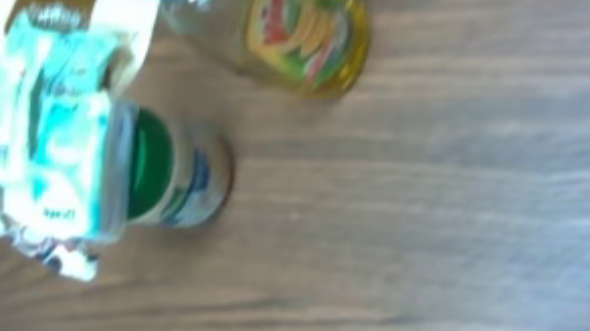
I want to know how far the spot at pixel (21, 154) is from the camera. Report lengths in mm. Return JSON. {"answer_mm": 409}
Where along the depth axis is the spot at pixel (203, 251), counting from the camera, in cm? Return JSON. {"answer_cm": 41.0}
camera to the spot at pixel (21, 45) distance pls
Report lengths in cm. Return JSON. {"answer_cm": 41.4}
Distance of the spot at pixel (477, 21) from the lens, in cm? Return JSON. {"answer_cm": 34.8}
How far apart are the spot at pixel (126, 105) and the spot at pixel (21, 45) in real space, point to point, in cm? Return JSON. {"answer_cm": 13.8}
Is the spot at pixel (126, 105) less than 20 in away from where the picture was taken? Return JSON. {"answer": true}
